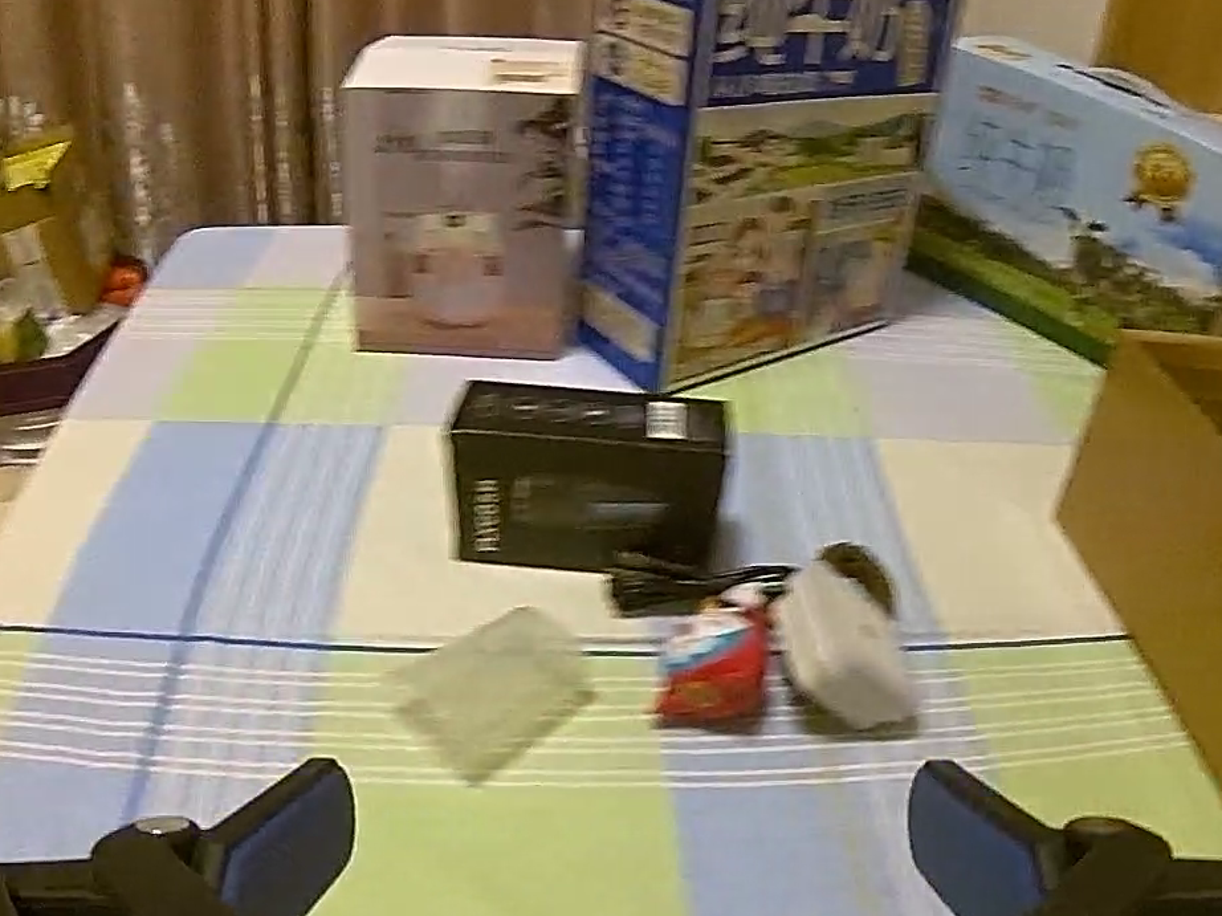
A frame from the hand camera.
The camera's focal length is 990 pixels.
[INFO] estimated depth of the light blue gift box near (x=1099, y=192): 637 mm
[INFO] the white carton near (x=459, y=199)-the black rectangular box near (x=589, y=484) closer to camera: The black rectangular box
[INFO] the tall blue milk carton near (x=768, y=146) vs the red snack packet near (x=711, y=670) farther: The tall blue milk carton
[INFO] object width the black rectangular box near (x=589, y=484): 87 mm
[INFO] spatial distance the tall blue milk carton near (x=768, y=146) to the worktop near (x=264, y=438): 331 mm
